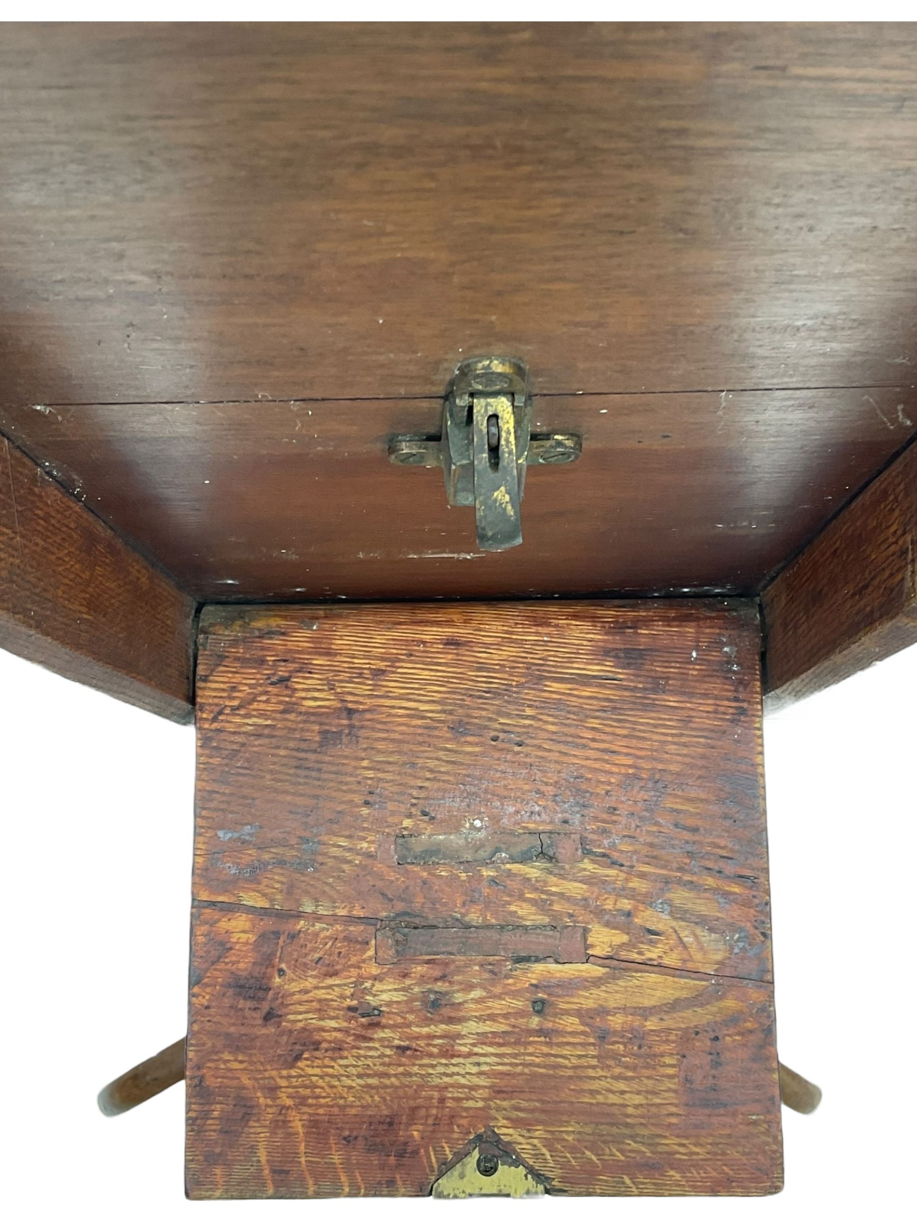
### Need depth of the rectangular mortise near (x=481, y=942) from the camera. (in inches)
About 28 inches.

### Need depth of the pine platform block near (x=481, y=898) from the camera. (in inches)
About 28 inches.

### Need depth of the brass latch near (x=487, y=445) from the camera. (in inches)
About 21 inches.

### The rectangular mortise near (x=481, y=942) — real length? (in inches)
About 3 inches.

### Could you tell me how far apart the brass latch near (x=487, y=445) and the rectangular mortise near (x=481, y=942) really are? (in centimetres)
About 26 centimetres.

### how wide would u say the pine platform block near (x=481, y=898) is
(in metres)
About 0.22 metres.

